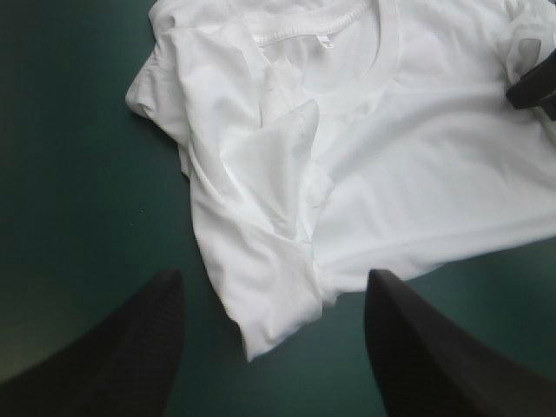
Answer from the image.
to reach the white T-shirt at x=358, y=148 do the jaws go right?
yes
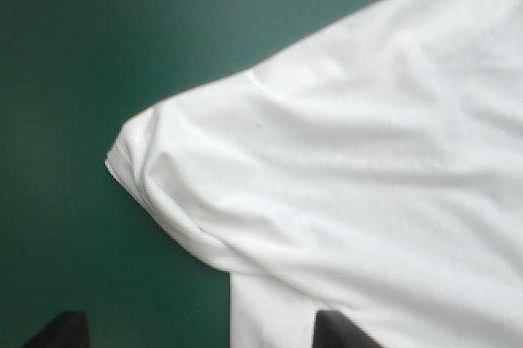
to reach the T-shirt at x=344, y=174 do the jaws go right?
yes
